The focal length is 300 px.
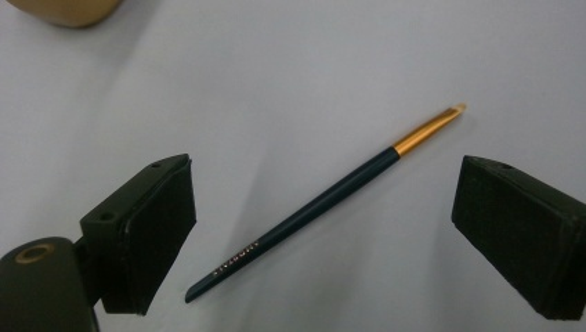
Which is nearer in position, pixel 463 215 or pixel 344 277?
pixel 463 215

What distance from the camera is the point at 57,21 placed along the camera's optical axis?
0.157 metres

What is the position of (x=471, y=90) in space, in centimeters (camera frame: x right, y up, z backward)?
(8.9, 3.7, -14.8)

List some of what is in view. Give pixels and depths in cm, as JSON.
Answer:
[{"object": "slim dark brush", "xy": [311, 210], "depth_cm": 13.3}]

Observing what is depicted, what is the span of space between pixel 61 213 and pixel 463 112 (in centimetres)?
20.0

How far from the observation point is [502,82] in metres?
0.148

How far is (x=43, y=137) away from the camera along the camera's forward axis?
15.3 centimetres

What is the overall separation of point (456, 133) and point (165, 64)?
0.503 feet

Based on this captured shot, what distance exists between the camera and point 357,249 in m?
0.132

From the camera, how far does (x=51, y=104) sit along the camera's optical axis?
6.22 inches

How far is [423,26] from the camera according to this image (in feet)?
0.521

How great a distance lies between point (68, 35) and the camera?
6.62 inches

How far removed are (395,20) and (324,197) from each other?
0.105 meters

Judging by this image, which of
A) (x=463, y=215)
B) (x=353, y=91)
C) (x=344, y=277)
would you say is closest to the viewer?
(x=463, y=215)

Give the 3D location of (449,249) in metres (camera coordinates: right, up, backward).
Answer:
(0.068, -0.036, -0.130)

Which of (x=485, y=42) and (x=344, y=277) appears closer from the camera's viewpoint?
(x=344, y=277)

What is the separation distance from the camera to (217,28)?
0.540ft

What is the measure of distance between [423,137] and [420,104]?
0.79 inches
